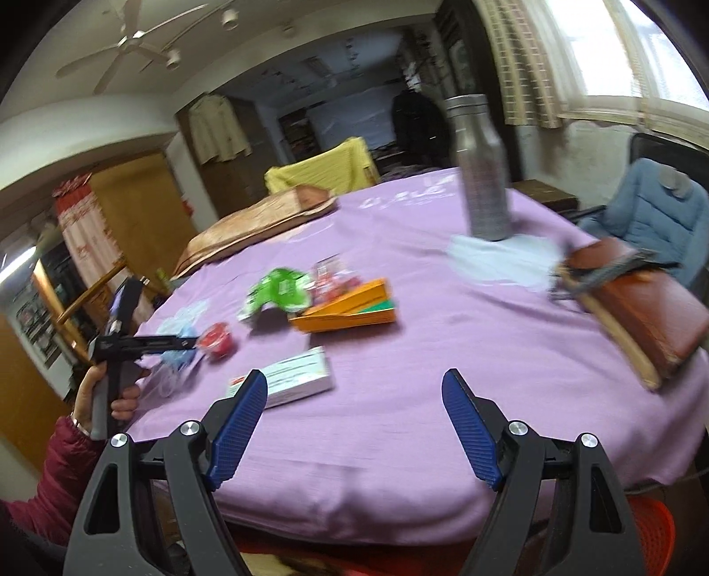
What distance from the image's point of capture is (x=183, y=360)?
337 millimetres

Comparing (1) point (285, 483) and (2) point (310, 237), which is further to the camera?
(2) point (310, 237)

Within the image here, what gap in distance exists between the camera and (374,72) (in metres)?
3.680

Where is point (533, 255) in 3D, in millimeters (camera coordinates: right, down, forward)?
(217, -57, 279)

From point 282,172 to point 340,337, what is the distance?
4.552ft

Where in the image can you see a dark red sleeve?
[60, 464]

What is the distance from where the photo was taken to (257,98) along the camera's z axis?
302.0 centimetres

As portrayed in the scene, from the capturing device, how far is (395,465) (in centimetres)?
14.6

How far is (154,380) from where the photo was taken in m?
0.327

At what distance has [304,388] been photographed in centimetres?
22.2

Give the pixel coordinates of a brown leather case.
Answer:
(642, 305)

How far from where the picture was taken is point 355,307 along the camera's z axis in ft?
0.972

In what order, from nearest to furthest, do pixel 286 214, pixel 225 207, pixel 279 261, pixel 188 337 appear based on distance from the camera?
pixel 188 337, pixel 279 261, pixel 286 214, pixel 225 207

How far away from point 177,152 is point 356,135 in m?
3.455

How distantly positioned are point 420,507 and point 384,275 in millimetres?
286

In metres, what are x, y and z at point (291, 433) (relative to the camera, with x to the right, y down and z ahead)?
(-0.050, 0.104, 0.193)

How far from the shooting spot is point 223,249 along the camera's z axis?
2.570 feet

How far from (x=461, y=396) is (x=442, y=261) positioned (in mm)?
273

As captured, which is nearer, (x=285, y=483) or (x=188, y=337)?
(x=285, y=483)
